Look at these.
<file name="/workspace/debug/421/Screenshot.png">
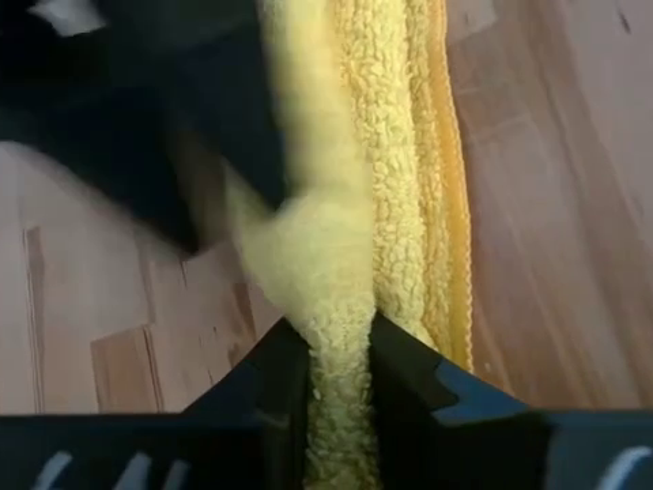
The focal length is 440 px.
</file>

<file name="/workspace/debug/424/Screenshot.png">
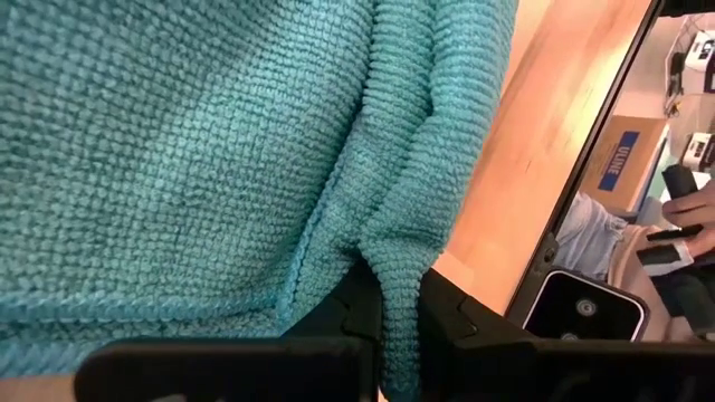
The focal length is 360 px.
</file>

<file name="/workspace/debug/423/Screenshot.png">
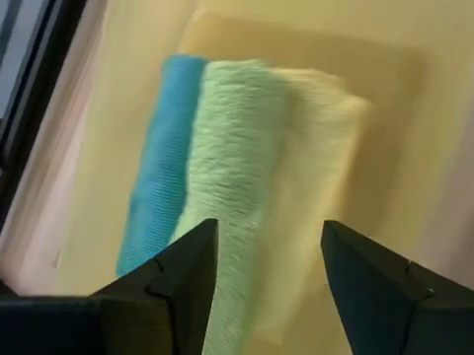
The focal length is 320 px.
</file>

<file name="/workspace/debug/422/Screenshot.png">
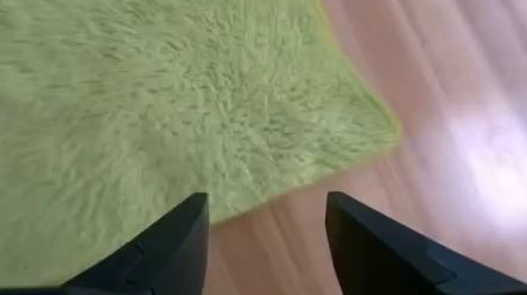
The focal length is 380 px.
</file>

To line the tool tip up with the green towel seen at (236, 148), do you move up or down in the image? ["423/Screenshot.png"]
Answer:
up
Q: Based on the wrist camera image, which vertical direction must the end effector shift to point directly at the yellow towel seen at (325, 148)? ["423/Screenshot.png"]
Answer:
up
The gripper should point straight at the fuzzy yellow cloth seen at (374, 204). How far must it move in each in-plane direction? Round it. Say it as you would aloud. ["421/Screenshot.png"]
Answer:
one centimetre to the right, three centimetres up
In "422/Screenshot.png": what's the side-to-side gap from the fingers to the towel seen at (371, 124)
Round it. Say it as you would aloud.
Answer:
six centimetres to the right
